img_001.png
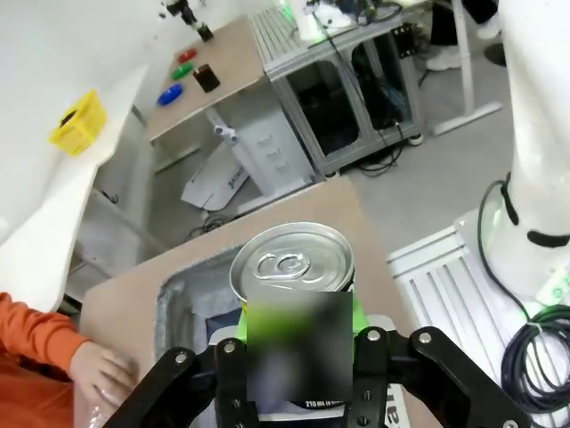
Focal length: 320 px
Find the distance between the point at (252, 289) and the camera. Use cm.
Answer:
12.9 centimeters
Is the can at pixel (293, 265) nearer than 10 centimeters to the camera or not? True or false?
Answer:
false
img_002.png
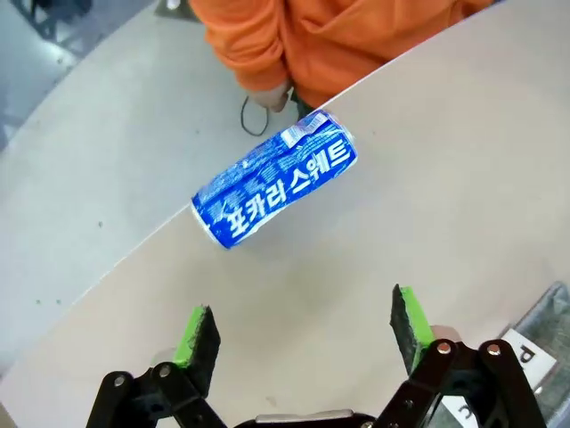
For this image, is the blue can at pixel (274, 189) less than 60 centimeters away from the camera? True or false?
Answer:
true
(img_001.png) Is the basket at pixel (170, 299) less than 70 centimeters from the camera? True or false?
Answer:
true
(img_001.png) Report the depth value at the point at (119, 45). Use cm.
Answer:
222.2 centimeters
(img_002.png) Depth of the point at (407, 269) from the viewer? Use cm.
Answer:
27.6 centimeters
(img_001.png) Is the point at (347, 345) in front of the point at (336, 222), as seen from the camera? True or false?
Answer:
true
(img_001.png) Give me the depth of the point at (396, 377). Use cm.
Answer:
9.8 centimeters
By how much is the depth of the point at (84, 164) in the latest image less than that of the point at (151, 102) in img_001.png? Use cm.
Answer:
154.0 centimeters
